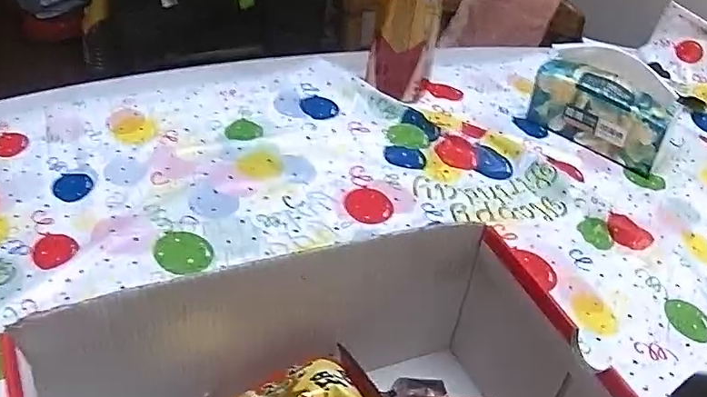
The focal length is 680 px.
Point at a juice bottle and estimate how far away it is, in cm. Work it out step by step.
Pixel: (410, 19)
Edges: (378, 10), (440, 23)
Apparent span = sqrt((440 - 378)^2 + (23 - 10)^2) = 63 px
Real span: about 6.6 cm
Depth = focal length * real span / apparent span = 680 * 6.6 / 63 = 71.2 cm
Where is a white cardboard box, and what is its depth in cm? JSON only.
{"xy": [116, 372], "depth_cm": 35.2}
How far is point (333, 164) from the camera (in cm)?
62.4
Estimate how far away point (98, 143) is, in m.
0.623
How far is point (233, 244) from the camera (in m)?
0.528
